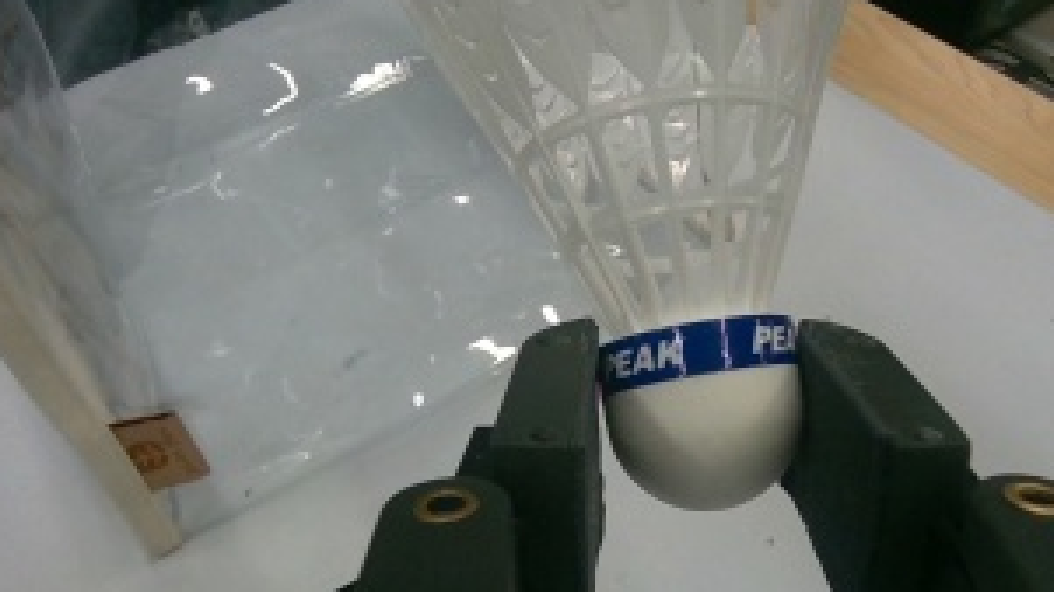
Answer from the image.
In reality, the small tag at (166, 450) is 2 centimetres wide.
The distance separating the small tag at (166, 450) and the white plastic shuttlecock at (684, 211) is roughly 20 centimetres.
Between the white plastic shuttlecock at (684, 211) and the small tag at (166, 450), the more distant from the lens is the small tag.
